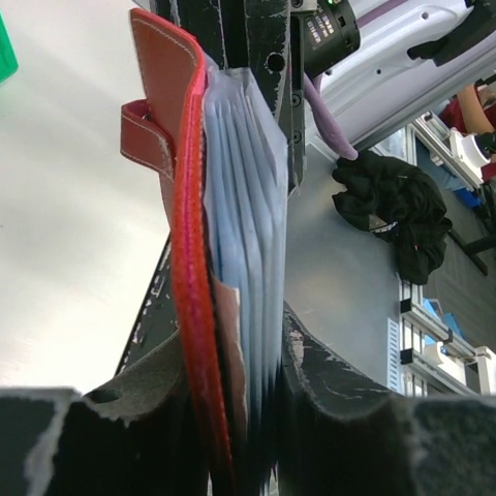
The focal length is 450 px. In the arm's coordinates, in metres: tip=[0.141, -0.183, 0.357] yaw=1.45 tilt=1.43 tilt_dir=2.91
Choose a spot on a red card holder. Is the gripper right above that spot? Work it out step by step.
Red card holder: at (186, 186)
Where the gripper would land: (2, 424)
Error right in the image ≈ -0.053 m (measured in the arm's xy plane; from this camera angle, the point appears right of the landing spot)
Error up in the image ≈ -0.006 m (measured in the arm's xy plane; from this camera angle, the point appears above the landing spot)
Image right, in the arm's axes = (cos(yaw), sin(yaw)) = (cos(1.45), sin(1.45)) = (0.121, 0.993)
Image up, in the arm's axes = (-sin(yaw), cos(yaw)) = (-0.993, 0.121)
Move = error right * image right + error up * image up = -0.053 * (0.121, 0.993) + (-0.006) * (-0.993, 0.121) = (0.000, -0.053) m
New position = tip + move = (0.141, -0.183) + (0.000, -0.053) = (0.141, -0.236) m
Distance to move = sqrt(0.000^2 + (-0.053)^2) = 0.053 m
Lined up (within 0.02 m)? 0.053 >= 0.02, so no
